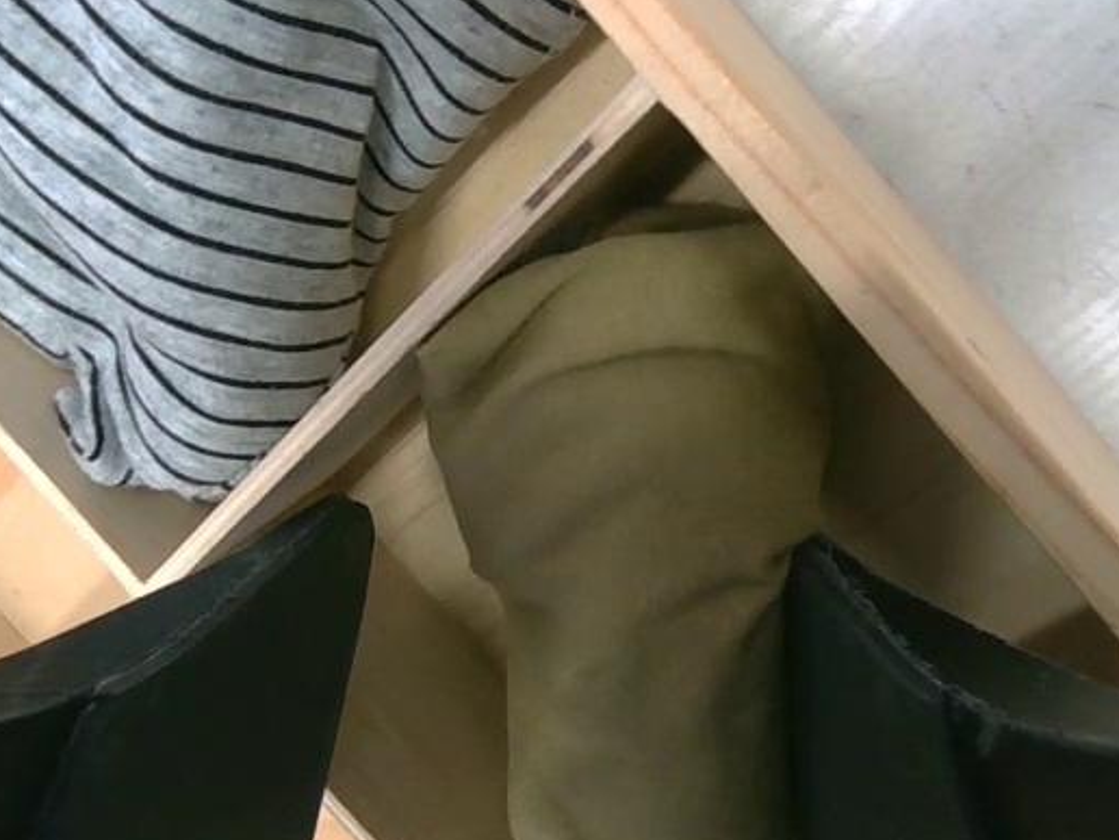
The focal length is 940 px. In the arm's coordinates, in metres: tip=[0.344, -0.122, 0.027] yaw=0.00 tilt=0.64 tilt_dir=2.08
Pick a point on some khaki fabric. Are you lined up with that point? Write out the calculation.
Khaki fabric: pixel (623, 372)
Going straight down, the gripper lands at: (556, 522)
Error right in the picture ≈ 0.018 m
Error up in the picture ≈ 0.034 m
Picture right, in the arm's axes = (cos(yaw), sin(yaw)) = (cos(0.00), sin(0.00)) = (1.000, 0.000)
Picture up, in the arm's axes = (-sin(yaw), cos(yaw)) = (0.000, 1.000)
Move = error right × picture right + error up × picture up = 0.018 × (1.000, 0.000) + 0.034 × (0.000, 1.000) = (0.018, 0.034) m
Target = tip + move = (0.344, -0.122) + (0.018, 0.034) = (0.362, -0.088) m
Distance to move = √(0.018² + 0.034²) = 0.038 m
Lined up (within 0.02 m)? 0.038 ≥ 0.02, so no
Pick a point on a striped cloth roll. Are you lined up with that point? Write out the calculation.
Striped cloth roll: pixel (207, 66)
Going straight down, the gripper lands at: (556, 522)
Error right in the picture ≈ -0.031 m
Error up in the picture ≈ 0.068 m
Picture right, in the arm's axes = (cos(yaw), sin(yaw)) = (cos(0.00), sin(0.00)) = (1.000, 0.000)
Picture up, in the arm's axes = (-sin(yaw), cos(yaw)) = (0.000, 1.000)
Move = error right × picture right + error up × picture up = -0.031 × (1.000, 0.000) + 0.068 × (0.000, 1.000) = (-0.031, 0.068) m
Target = tip + move = (0.344, -0.122) + (-0.031, 0.068) = (0.313, -0.054) m
Distance to move = √((-0.031)² + 0.068²) = 0.075 m
Lined up (within 0.02 m)? 0.075 ≥ 0.02, so no
